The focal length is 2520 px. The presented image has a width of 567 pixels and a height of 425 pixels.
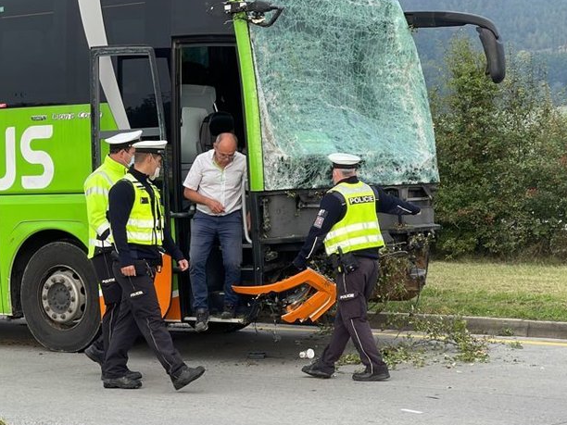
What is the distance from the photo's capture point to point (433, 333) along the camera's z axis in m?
23.0

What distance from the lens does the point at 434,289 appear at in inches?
1280

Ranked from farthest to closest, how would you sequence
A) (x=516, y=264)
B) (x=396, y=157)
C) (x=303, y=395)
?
(x=516, y=264), (x=396, y=157), (x=303, y=395)

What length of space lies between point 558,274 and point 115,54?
654 inches

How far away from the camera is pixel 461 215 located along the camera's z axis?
44596 mm

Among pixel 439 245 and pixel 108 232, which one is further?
pixel 439 245

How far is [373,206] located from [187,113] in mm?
3353

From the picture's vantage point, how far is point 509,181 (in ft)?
145

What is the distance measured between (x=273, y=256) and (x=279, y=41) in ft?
5.92

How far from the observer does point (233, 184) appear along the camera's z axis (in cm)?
2128

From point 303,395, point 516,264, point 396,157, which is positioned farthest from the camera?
point 516,264

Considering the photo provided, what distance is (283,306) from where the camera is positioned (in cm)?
2108

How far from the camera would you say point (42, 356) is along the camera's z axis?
23584 mm

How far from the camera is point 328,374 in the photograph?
787 inches

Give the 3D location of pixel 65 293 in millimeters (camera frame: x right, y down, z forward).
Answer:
(-2024, 748, 23370)

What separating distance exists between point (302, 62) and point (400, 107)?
1.80 m

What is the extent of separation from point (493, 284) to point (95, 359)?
1408 centimetres

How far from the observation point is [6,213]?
77.6ft

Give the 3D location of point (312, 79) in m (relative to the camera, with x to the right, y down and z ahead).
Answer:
(0.25, -1.14, 21.52)

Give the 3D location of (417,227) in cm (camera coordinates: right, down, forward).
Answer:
(120, 13, 2270)

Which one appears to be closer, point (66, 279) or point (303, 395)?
point (303, 395)

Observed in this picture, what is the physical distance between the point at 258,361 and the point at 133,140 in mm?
3691

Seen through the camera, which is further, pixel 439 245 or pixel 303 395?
pixel 439 245
